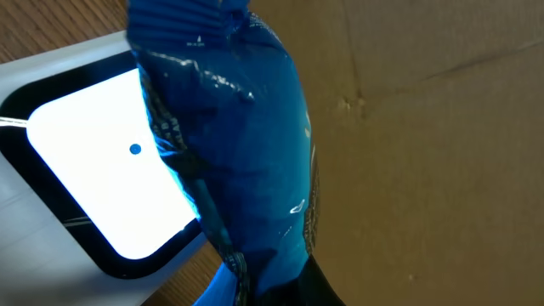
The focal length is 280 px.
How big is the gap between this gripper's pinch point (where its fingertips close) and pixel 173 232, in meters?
0.039

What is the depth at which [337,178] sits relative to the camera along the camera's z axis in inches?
9.33

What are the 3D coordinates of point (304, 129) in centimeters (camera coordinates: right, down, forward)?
(0.9, -0.5, 6.7)

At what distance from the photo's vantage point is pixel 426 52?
6.39 inches

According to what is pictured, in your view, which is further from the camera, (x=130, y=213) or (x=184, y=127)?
(x=130, y=213)

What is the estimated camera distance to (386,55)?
170 mm

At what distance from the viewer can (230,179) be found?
5.9cm

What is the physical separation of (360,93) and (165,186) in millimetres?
143

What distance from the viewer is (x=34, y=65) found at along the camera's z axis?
80 millimetres

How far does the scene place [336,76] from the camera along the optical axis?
0.614 ft

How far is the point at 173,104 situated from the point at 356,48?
0.151 m

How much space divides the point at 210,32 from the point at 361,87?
0.499 ft

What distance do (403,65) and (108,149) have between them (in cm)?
16.6

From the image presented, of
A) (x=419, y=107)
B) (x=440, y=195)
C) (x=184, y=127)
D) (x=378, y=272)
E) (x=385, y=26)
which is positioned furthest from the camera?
(x=378, y=272)

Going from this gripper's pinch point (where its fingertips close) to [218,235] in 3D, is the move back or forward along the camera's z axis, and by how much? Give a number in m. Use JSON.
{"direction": "back", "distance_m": 0.031}

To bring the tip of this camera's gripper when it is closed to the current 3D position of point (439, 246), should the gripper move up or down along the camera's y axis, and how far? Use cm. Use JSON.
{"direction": "down", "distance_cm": 5.0}

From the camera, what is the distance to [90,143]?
0.089 metres

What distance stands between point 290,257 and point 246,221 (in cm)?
1.5

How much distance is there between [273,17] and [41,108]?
0.141 meters

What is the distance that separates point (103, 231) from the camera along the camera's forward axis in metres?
0.089

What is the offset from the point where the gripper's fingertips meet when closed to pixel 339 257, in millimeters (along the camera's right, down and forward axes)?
(75, 78, 200)

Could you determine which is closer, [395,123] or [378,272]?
[395,123]

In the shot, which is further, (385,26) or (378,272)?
(378,272)

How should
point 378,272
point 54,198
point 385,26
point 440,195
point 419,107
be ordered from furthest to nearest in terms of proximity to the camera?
point 378,272 → point 440,195 → point 419,107 → point 385,26 → point 54,198

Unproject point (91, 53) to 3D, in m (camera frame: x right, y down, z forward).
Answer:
(-0.059, -0.032, 0.090)

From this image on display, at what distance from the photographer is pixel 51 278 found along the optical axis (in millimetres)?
82

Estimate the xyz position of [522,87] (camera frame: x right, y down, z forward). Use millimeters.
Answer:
(146, -37, 157)
